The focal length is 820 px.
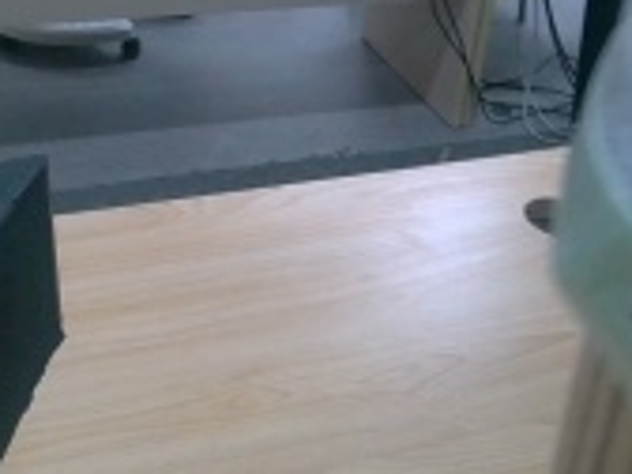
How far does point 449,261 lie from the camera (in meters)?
0.524

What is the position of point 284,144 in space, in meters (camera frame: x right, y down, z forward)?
(-0.072, -0.202, 1.757)

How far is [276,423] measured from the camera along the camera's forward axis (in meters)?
0.405

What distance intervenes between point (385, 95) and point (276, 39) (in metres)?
0.405

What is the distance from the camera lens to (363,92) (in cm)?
199.8

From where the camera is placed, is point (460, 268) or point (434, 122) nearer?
point (460, 268)

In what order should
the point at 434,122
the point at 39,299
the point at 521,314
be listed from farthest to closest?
the point at 434,122, the point at 521,314, the point at 39,299

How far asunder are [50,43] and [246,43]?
1.703 ft

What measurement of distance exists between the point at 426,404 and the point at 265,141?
54.62 inches

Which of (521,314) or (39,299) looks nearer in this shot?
(39,299)

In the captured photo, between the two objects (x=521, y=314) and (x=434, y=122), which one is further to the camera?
(x=434, y=122)

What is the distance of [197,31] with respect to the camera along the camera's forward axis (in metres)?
2.210

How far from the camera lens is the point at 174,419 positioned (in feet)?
1.320

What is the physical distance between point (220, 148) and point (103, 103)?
0.336 metres

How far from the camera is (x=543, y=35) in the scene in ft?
6.949

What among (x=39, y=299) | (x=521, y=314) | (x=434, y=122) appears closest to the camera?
(x=39, y=299)

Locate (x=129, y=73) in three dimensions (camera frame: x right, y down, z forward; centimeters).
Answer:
(-46.4, -40.8, 197.2)

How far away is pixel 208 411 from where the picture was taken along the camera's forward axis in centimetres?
40.7

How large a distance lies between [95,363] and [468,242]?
25.0cm

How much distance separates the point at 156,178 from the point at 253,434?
1.277 meters

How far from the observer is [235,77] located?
6.567 ft

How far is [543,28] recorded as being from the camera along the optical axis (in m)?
2.117

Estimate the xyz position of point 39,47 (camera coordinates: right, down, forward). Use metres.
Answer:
(-0.724, -0.497, 2.048)
